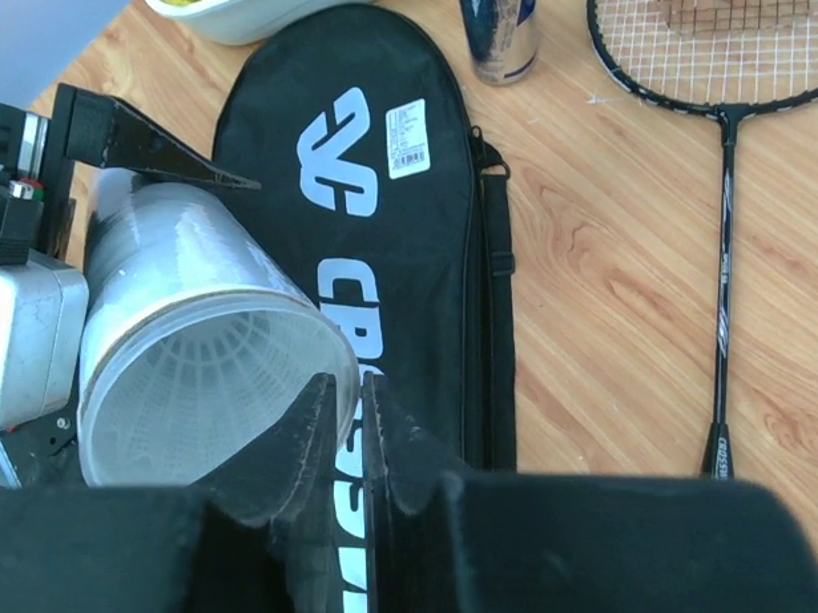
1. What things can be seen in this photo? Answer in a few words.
Racket, black racket bag, white tube, can, white container, gripper parts
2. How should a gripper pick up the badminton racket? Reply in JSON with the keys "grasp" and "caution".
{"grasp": "close gently around the thin black shaft", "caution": "avoid pressing on the strings"}
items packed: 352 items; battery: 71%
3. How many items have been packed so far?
352 items have been packed so far.
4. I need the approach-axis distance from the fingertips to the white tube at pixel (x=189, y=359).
2.1 cm
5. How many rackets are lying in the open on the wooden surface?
There is one racket lying in the open.
